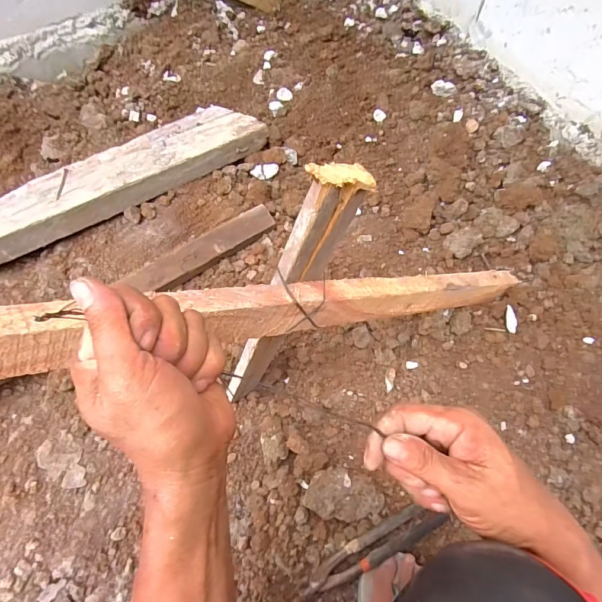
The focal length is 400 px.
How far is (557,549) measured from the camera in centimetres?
24.8

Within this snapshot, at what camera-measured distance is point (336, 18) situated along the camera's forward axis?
1012mm

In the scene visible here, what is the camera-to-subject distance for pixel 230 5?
1.076 metres

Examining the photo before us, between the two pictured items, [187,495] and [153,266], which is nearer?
[187,495]

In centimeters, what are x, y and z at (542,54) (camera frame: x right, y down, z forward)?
(47.0, -48.0, 77.4)

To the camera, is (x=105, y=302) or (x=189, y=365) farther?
(x=189, y=365)

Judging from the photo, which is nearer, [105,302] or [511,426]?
[105,302]

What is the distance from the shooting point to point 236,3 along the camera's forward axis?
1083mm

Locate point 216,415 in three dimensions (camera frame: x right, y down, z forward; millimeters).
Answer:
(-52, 70, 243)

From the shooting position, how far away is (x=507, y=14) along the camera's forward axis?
2.631 feet

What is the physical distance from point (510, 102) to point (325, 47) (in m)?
0.440

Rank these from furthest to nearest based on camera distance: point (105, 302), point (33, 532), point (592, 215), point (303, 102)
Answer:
1. point (303, 102)
2. point (592, 215)
3. point (33, 532)
4. point (105, 302)

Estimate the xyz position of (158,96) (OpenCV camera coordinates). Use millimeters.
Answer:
(-323, -463, 901)

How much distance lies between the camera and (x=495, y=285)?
679mm

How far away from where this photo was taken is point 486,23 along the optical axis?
85.0 cm

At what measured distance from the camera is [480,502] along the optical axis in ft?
0.828

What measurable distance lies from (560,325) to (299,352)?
44.2 cm

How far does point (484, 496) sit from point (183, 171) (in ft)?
2.447

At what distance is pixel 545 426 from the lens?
616 millimetres

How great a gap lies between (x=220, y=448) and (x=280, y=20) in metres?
1.242

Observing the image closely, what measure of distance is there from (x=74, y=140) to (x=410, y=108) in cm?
74.1

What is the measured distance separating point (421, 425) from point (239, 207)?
644 mm

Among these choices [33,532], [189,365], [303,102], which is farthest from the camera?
[303,102]
